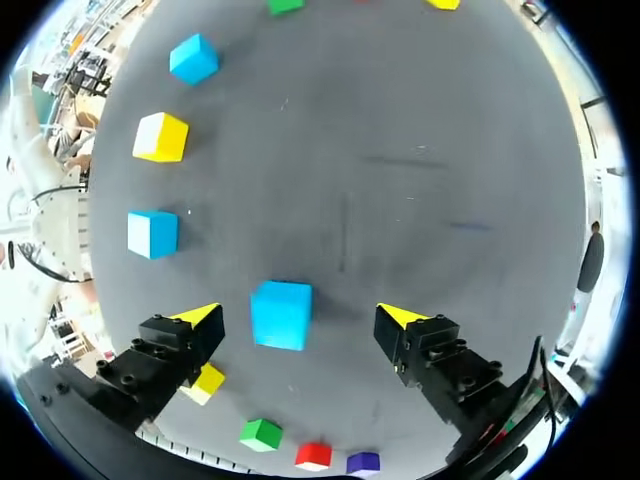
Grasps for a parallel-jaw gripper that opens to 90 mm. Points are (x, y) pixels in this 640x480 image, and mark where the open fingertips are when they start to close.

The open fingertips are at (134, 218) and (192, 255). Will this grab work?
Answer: Yes

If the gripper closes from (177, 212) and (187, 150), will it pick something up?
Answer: No

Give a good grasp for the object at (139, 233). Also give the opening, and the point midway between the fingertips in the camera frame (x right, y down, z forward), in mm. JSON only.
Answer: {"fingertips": [[154, 266], [160, 189]], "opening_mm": 65, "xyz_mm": [-119, -2, 139]}

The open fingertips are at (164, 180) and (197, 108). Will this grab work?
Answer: Yes

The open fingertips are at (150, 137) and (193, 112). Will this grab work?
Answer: Yes

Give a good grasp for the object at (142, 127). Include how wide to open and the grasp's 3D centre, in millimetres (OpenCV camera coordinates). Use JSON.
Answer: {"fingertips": [[161, 184], [179, 101]], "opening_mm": 71, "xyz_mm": [-107, -72, 130]}

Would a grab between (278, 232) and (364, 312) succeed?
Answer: No

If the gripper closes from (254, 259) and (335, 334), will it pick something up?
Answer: Yes

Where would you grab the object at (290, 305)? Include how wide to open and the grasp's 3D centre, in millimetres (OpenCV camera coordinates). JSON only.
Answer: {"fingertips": [[245, 266], [328, 342]], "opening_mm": 73, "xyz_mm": [-11, 47, 126]}

